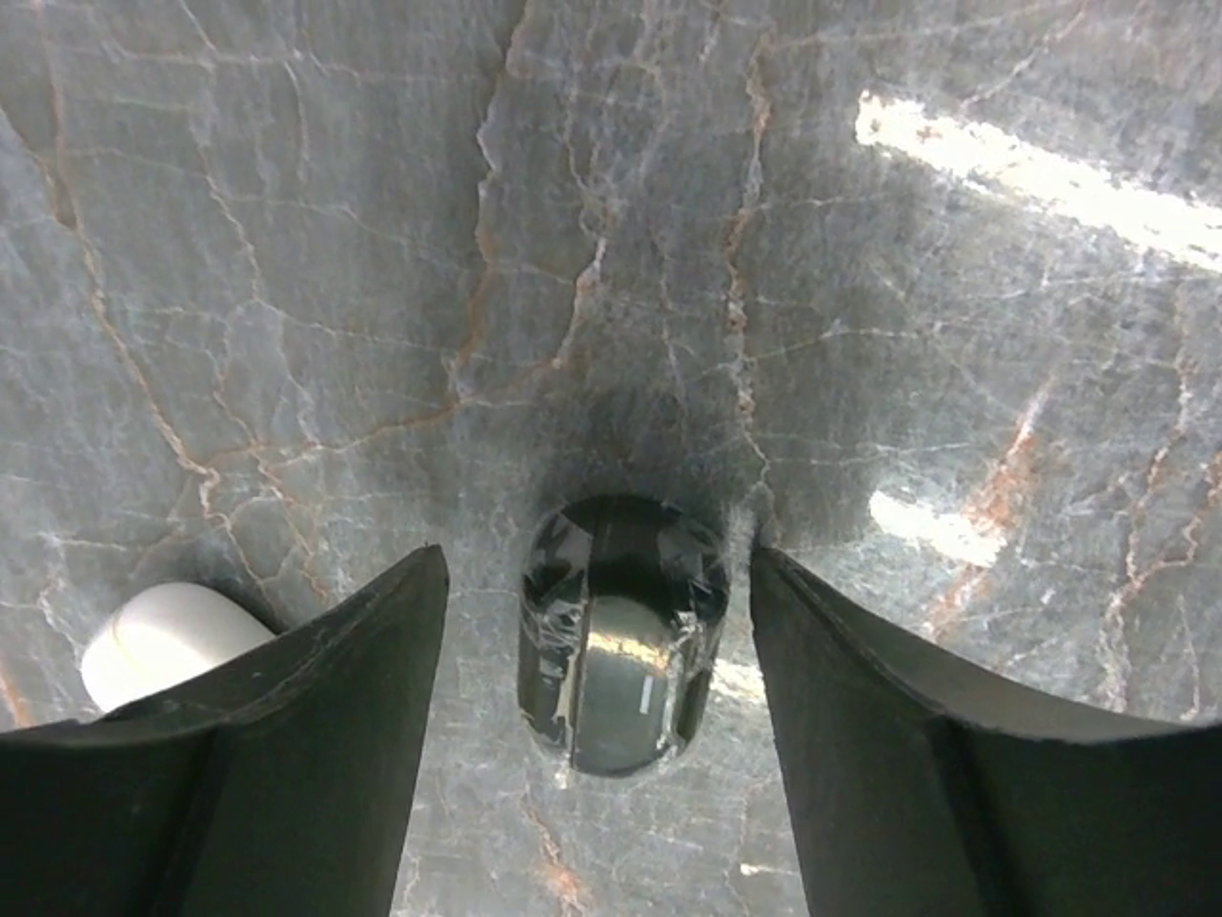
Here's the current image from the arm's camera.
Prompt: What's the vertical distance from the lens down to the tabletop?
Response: The camera is at 12.6 centimeters.

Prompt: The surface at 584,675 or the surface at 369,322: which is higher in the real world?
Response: The surface at 584,675 is higher.

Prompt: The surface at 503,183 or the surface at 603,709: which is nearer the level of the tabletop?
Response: The surface at 503,183 is lower.

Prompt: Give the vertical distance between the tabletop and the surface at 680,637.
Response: It's 2.4 centimeters up.

